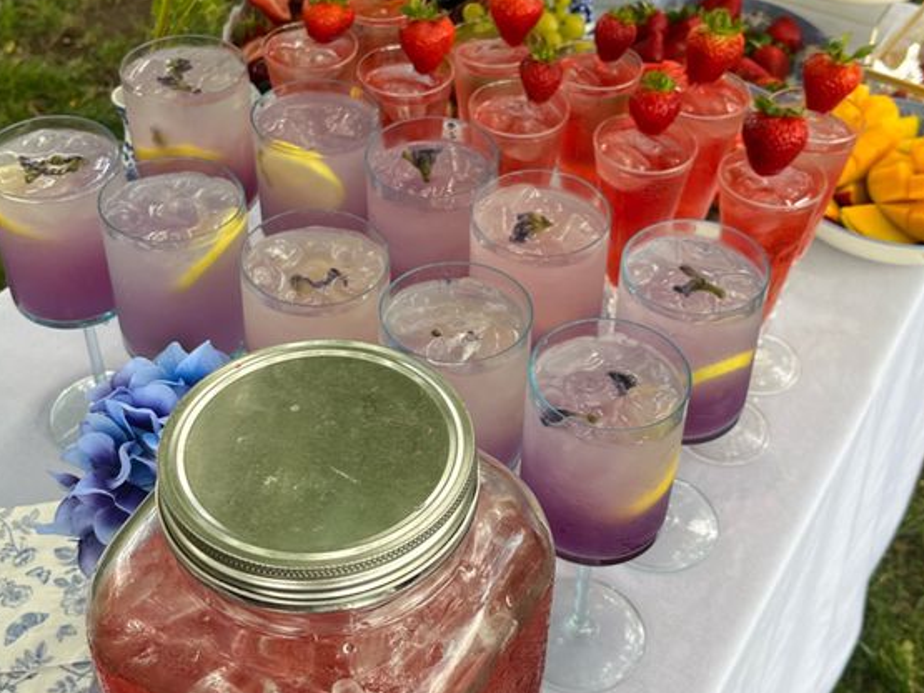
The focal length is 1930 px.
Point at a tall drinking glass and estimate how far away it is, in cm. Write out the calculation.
Pixel: (600, 478)
Edges: (590, 688), (610, 319)
Span in pixels = √((610 - 590)² + (688 - 319)²) = 370 px
Physical span ≈ 19.2 cm
Distance = focal length · physical span / span in pixels = 1930 · 19.2 / 370 = 100.2 cm
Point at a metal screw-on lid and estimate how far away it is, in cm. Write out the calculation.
Pixel: (317, 477)
Edges: (157, 500), (473, 450)
Span in pixels = √((473 - 157)² + (500 - 450)²) = 320 px
Physical span ≈ 12.8 cm
Distance = focal length · physical span / span in pixels = 1930 · 12.8 / 320 = 77.2 cm
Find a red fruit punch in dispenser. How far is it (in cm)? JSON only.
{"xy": [333, 655], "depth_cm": 78.3}
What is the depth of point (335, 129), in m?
1.18
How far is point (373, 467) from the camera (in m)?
0.78
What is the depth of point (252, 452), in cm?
78.1
